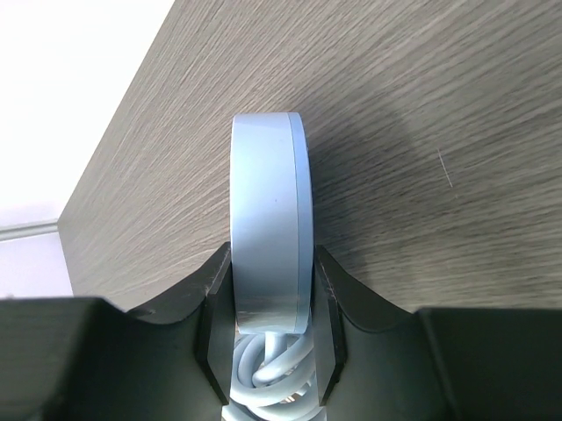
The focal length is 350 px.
Please report the distance between the lens and the round light-blue socket @ (268,219). Roughly is fine.
Answer: 11 centimeters
Let me know the depth of the spot at pixel (344,91). Roughly is fine.
Answer: 17 centimeters
Need depth of the spot at pixel (399,238) from the camera. Roughly is fine.
Answer: 16 centimeters
What's the range from the camera to the spot at pixel (154,290)? Roughly is fine.
Answer: 41 centimeters
In this photo, does the spot at pixel (122,182) lie less than 100 centimeters from the point the shot was taken from?
Answer: yes
What's the range from the camera to the spot at pixel (198,314)? Roughly is fine.
Answer: 7 centimeters
